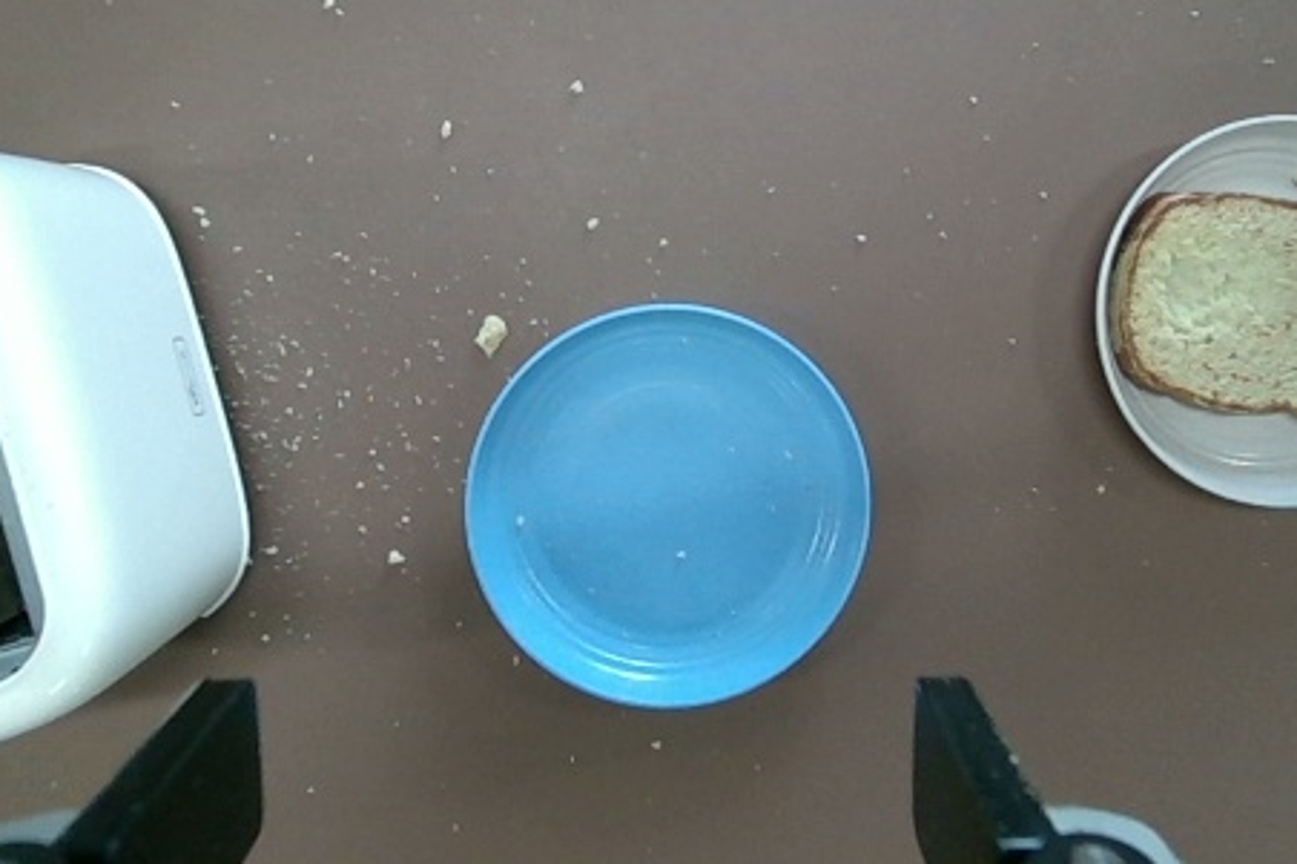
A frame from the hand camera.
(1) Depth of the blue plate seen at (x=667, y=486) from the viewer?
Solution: 560 millimetres
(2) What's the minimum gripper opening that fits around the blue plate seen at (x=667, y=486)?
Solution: 197 millimetres
